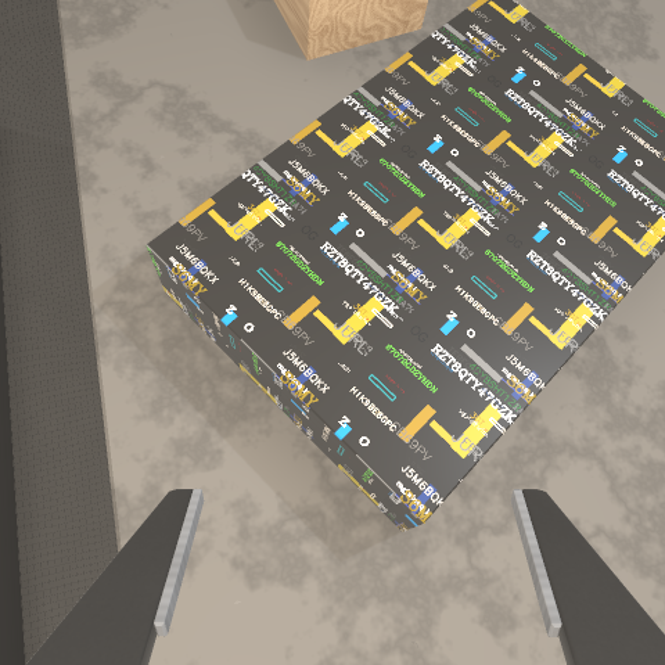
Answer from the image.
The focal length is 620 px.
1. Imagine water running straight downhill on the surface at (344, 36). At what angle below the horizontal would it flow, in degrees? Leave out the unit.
90
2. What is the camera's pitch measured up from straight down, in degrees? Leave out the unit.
22
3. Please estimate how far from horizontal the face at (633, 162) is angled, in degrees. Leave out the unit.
0
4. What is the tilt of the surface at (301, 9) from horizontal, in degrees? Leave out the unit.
90
